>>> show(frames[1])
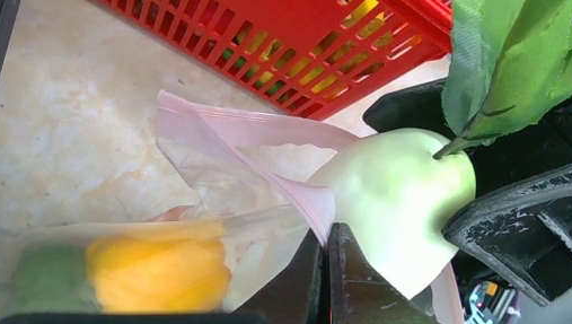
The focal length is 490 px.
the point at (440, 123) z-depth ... 17.8 centimeters
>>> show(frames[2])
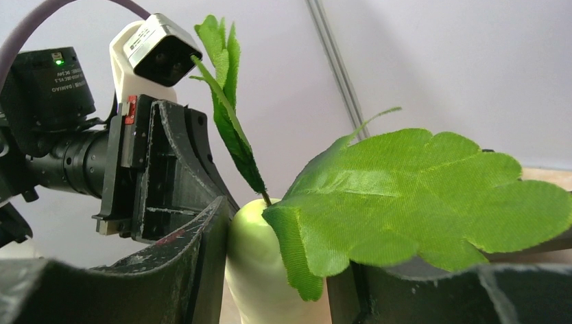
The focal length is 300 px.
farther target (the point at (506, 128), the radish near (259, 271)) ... the point at (506, 128)
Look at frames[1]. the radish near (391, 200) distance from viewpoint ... 14.4 centimeters
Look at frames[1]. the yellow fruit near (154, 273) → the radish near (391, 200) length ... 18.0 centimeters
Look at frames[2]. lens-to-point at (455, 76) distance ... 65.2 centimeters
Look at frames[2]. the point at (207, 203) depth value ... 20.3 centimeters
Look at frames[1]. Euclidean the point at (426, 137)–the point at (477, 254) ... 4.2 centimeters
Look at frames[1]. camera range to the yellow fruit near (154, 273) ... 28.1 centimeters
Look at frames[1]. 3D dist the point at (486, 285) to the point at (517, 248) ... 45.6 centimeters
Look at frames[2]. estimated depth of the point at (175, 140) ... 20.2 centimeters
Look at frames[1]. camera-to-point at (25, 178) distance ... 41.0 centimeters
